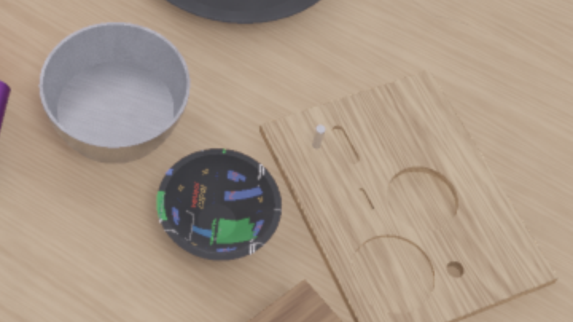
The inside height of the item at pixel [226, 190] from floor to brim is 26 mm.
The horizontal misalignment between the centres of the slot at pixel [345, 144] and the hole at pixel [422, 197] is 64 mm.
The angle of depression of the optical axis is 59°.
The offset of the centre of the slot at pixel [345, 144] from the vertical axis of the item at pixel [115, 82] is 162 mm.
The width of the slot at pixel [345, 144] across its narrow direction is 9 mm.
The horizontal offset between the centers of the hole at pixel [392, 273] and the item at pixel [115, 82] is 220 mm.
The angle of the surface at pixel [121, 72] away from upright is 90°.
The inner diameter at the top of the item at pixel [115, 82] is 97 mm.
